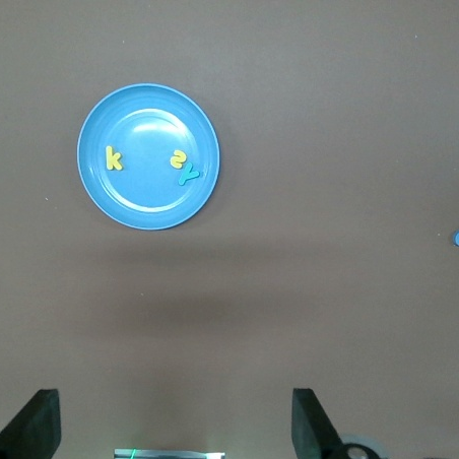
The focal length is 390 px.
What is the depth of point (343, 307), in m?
0.61
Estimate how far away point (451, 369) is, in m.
0.63
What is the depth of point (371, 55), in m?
0.53
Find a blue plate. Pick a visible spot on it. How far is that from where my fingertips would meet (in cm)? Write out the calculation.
Where the fingertips would meet: at (177, 397), depth ≈ 16.4 cm
Blue plate: at (148, 147), depth ≈ 55.7 cm
Ahead = object depth - fingertip depth = 55.7 - 16.4 = 39.3 cm
Right of the fingertips ≈ -6.5 cm
Down from the fingertips ≈ -20.5 cm
Straight-line distance = √(ahead² + right² + down²) = √(39.3² + (-6.5)² + (-20.5)²) = 44.8 cm
